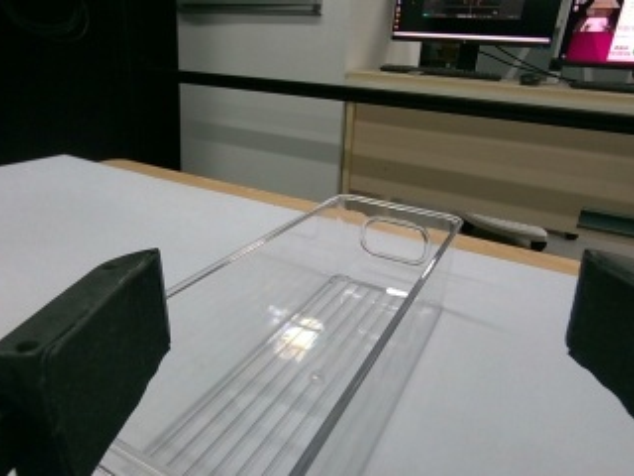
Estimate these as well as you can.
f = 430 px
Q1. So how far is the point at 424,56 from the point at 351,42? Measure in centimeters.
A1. 95.5

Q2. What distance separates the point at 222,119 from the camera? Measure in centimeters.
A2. 181.2

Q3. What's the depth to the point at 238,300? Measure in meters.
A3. 0.246

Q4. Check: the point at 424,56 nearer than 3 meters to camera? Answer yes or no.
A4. Yes.

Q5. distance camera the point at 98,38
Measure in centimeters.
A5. 153.9

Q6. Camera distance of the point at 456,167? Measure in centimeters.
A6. 144.0

